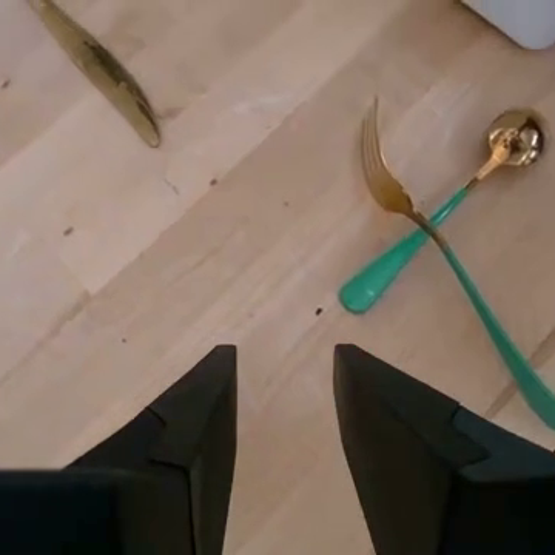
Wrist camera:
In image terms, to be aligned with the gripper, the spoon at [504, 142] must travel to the left.
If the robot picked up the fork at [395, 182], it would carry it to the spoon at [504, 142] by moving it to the right in the frame.
